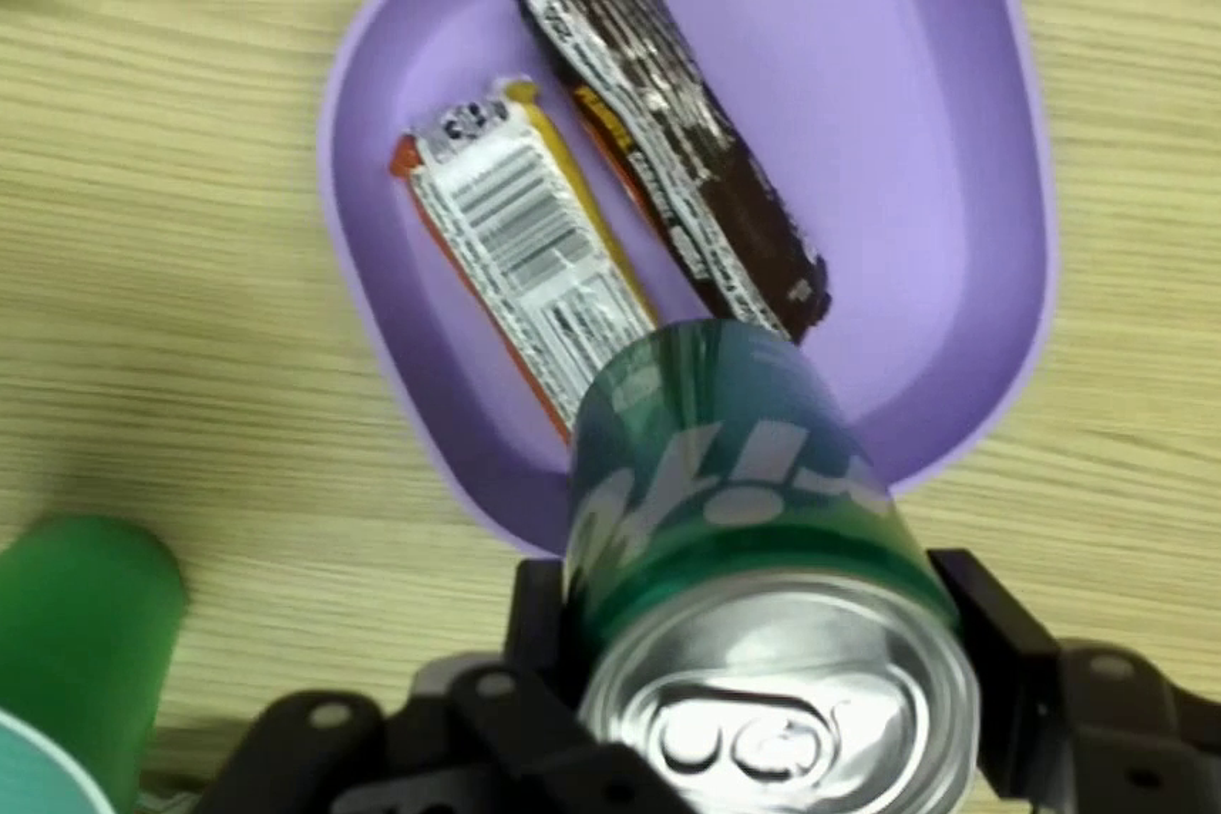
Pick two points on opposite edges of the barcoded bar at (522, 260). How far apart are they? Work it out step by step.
Physical size ≈ 3.9 cm
Edges: (472, 292), (598, 214)
Apparent size = √((598 − 472)² + (292 − 214)²) = 148 px
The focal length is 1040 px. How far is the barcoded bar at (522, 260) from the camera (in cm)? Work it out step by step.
Depth = focal length × physical size ÷ apparent size = 1040 × 3.9 ÷ 148 = 27.4 cm
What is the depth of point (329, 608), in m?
0.352
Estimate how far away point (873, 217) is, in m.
0.306
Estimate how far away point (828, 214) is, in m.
0.305
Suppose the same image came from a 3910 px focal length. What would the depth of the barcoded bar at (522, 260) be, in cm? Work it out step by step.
Depth = focal length × physical size ÷ apparent size = 3910 × 3.9 ÷ 148 = 103.0 cm
